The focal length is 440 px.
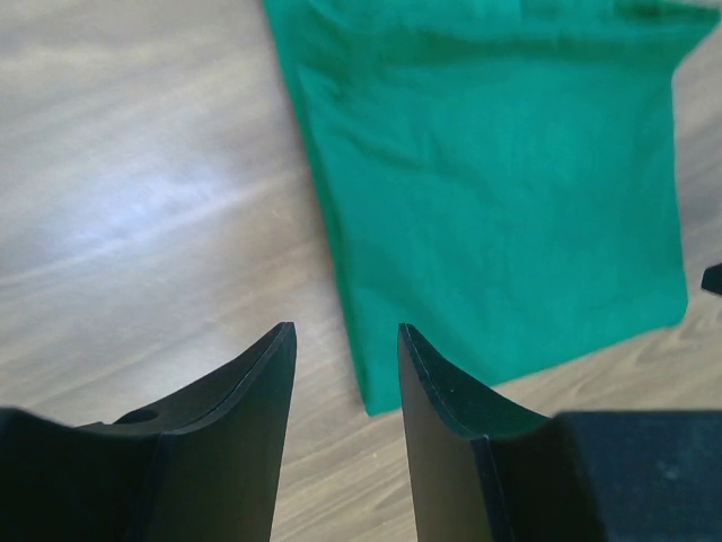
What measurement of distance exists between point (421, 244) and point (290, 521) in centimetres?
17.6

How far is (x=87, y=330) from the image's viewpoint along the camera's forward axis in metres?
0.207

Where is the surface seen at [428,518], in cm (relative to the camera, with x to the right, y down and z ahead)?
(1.1, 4.3, 7.8)

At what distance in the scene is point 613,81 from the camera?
0.231 metres

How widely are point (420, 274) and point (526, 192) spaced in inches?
2.75

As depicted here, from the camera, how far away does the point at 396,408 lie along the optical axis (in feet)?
0.814

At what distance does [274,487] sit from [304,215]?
0.445 ft

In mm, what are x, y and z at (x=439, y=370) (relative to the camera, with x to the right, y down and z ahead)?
(17, 21, 100)

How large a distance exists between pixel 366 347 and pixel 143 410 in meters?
0.163

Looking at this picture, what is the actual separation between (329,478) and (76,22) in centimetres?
25.3

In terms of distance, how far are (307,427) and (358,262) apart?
97 mm

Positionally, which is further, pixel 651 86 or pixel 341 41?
pixel 651 86

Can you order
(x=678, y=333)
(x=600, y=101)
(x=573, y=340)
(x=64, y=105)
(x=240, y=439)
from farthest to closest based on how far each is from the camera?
(x=678, y=333) → (x=573, y=340) → (x=600, y=101) → (x=64, y=105) → (x=240, y=439)

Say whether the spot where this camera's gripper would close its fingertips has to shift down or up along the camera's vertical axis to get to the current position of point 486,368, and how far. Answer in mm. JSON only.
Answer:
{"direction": "down", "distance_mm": 34}

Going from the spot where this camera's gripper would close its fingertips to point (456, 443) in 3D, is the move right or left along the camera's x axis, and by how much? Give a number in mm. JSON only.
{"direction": "right", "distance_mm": 17}

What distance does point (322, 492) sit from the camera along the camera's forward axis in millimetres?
255

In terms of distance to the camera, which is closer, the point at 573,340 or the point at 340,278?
the point at 340,278

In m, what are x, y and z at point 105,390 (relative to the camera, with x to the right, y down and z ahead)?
(-0.127, 0.056, 0.216)

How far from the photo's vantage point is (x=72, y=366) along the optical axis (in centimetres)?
21.0

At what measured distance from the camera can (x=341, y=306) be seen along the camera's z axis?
9.14 inches

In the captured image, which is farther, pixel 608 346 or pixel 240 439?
pixel 608 346

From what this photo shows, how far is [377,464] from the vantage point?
259mm

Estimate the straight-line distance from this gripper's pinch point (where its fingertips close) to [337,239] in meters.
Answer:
0.079

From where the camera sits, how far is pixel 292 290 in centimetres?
22.5

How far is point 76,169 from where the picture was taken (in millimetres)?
192

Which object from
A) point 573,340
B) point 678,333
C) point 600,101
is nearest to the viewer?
point 600,101

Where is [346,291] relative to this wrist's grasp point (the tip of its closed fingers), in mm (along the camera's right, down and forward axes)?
(-2, -11, 75)
